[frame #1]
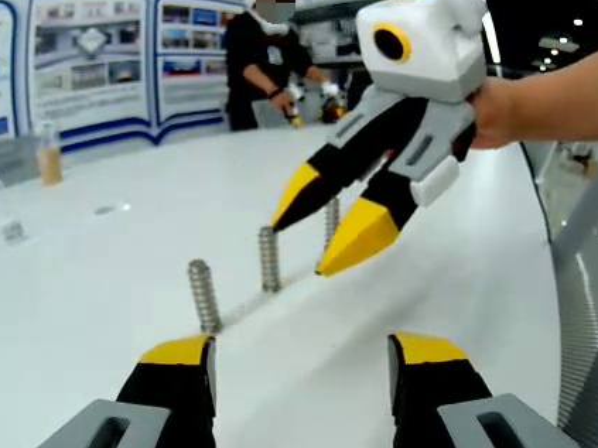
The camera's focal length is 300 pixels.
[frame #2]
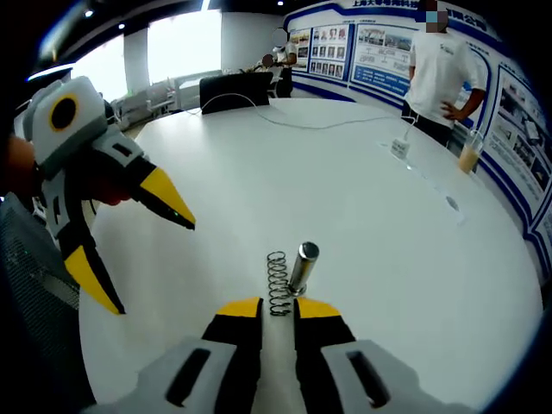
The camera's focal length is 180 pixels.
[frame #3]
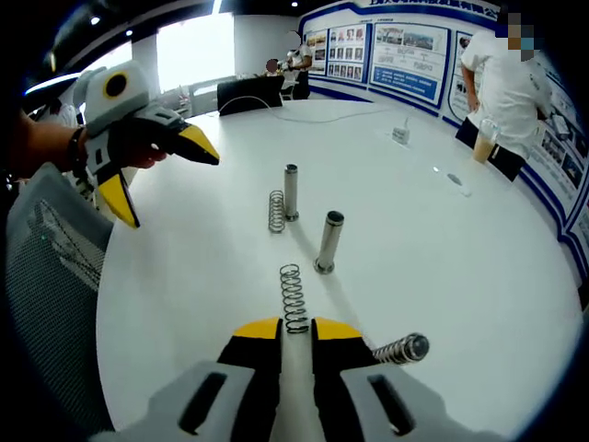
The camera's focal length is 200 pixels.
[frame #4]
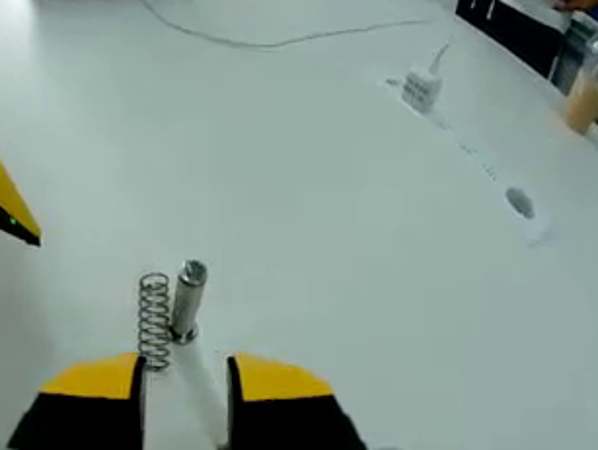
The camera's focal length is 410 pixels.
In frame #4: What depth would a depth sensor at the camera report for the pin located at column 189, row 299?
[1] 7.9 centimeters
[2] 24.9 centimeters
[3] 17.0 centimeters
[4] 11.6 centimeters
3
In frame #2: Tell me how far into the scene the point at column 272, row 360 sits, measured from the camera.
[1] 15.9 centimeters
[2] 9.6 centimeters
2
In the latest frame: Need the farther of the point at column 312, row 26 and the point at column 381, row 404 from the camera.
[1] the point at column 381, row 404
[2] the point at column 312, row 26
2
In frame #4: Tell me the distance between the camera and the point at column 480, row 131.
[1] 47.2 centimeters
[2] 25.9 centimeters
1
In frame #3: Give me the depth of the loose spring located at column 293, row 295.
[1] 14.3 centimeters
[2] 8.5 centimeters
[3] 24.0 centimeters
1
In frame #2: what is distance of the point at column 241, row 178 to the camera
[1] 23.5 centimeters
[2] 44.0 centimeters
1
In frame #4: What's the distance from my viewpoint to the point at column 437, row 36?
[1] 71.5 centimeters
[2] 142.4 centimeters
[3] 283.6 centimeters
1
